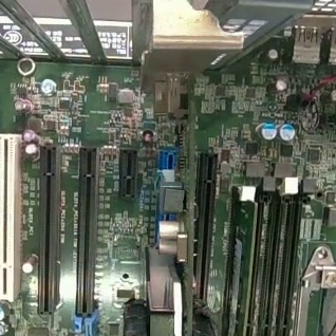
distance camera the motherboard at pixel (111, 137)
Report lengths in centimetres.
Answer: 21.7 cm
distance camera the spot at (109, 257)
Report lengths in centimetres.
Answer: 22.2 cm
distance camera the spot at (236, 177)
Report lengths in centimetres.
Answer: 22.5 cm
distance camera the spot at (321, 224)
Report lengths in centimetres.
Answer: 23.0 cm
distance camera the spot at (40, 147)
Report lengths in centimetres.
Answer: 20.5 cm
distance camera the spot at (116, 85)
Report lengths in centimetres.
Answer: 21.4 cm
